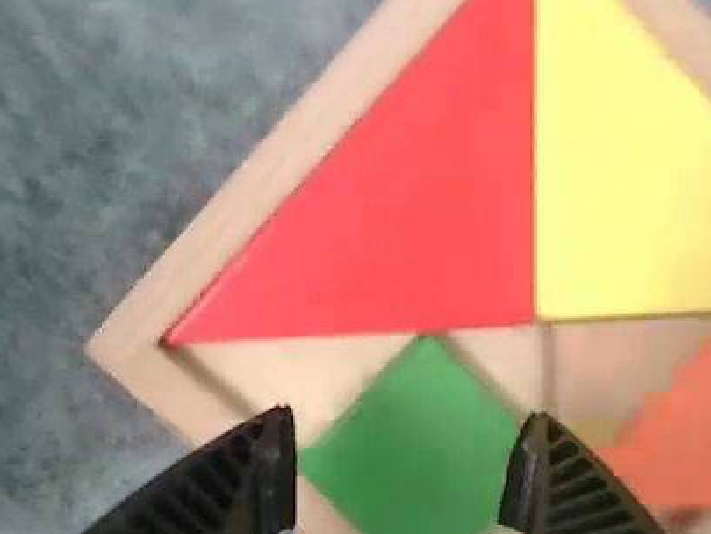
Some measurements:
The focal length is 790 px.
Operator: Tell me the distance between the camera and the red triangle seen at <422, 202>. [mm] Tell me briefly.
Robot: It's roughly 145 mm from the lens.
Operator: What's the z-distance of the spot at <48, 373> from the camera in mm? Tell me briefly.
Robot: The camera is 155 mm from the spot at <48, 373>.
Operator: What's the distance to the tray seen at <150, 357> from the camera position in mm? Tell me briefly.
Robot: I'd estimate 148 mm.
Operator: Roughly how far is the tray seen at <150, 357> from the red triangle seen at <422, 202> in the actual scene in mm? Tell me briefly.
Robot: They're about 58 mm apart.
